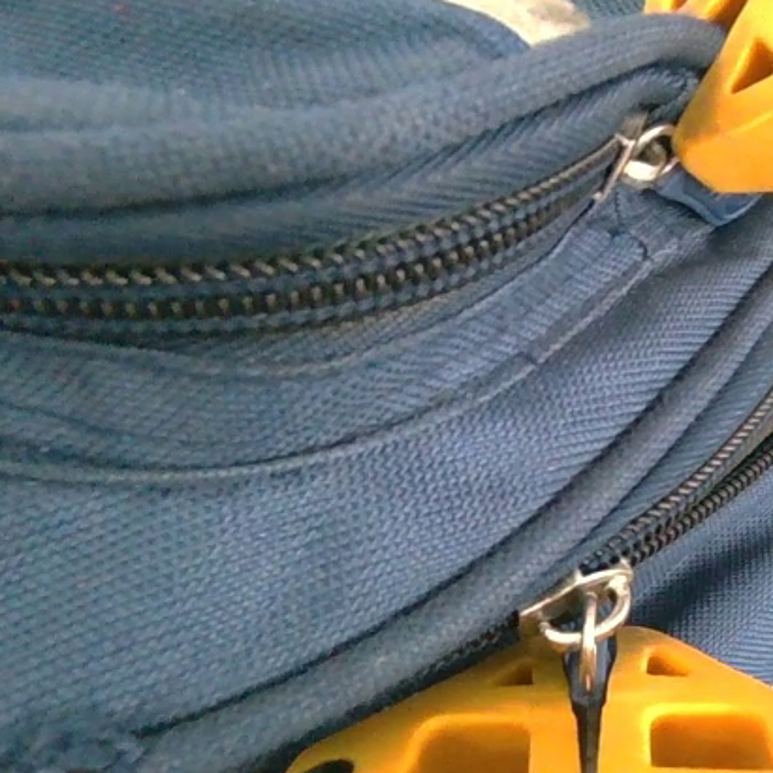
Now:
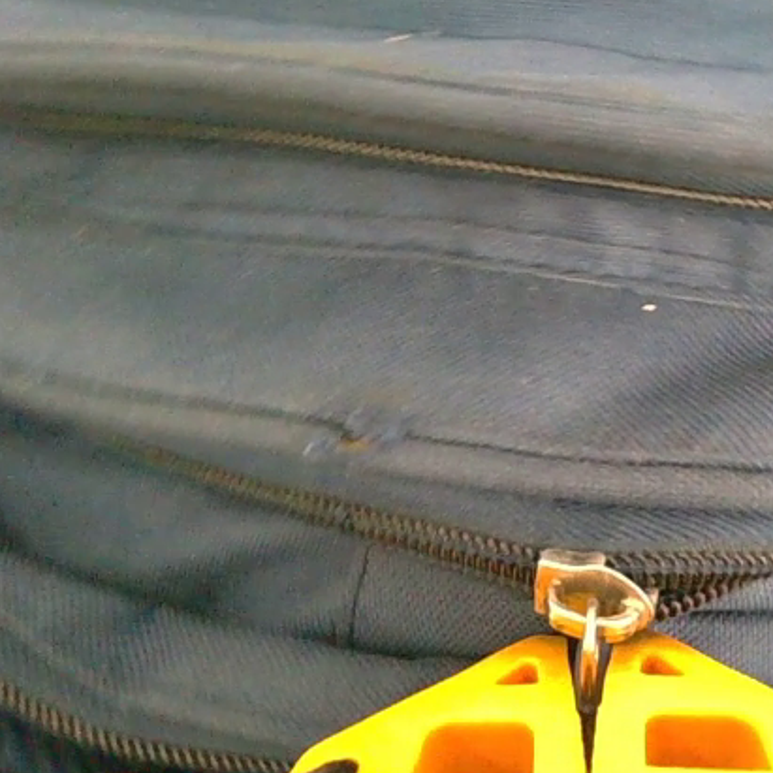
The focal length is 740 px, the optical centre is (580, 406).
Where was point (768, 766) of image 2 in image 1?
on the gripper
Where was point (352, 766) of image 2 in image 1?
on the gripper
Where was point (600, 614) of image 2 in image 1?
moved
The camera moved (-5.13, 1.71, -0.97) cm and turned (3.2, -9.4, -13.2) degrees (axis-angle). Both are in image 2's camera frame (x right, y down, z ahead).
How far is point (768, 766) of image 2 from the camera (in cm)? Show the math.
Match in image 1: it moves with the camera, so can't triangulate
Depth by eye ≈ 6.3 cm
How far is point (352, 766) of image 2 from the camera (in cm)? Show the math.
Match in image 1: it moves with the camera, so can't triangulate
Depth by eye ≈ 6.3 cm
